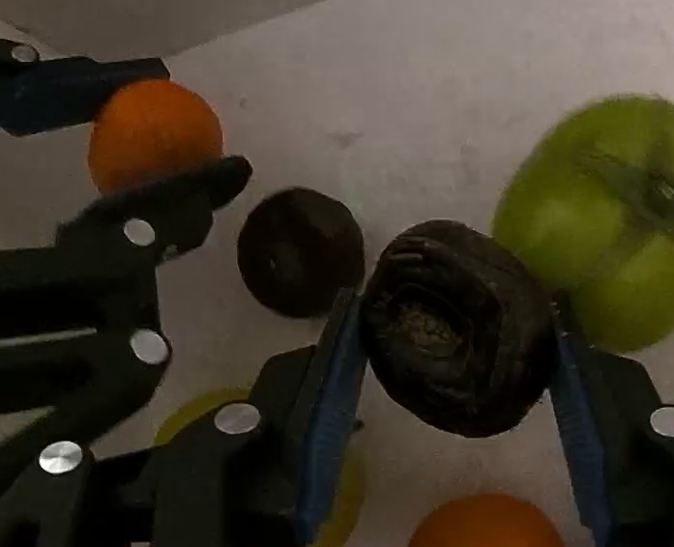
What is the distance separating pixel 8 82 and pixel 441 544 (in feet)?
0.558

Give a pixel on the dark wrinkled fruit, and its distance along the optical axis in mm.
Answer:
(459, 327), 110 mm

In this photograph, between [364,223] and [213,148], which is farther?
[364,223]

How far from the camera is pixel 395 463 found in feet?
0.638

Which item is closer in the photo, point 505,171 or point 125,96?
point 125,96

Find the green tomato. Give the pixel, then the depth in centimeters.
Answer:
(617, 221), 12.3 centimeters

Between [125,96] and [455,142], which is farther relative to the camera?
[455,142]

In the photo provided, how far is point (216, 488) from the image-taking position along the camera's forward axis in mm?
73

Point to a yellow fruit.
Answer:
[333,526]

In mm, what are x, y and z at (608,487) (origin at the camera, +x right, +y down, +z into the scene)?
(34, 30, 70)

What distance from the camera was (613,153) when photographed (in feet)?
0.407

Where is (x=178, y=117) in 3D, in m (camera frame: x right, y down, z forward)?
(-0.044, -0.040, 0.154)

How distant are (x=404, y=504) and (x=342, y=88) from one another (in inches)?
5.82

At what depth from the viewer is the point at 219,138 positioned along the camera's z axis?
16.8 centimetres

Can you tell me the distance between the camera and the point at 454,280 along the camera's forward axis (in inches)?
4.31

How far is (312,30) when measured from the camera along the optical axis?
0.213m

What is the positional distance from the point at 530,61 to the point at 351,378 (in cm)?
13.1

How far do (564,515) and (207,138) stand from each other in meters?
0.160

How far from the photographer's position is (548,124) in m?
0.180

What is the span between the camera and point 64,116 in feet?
0.507
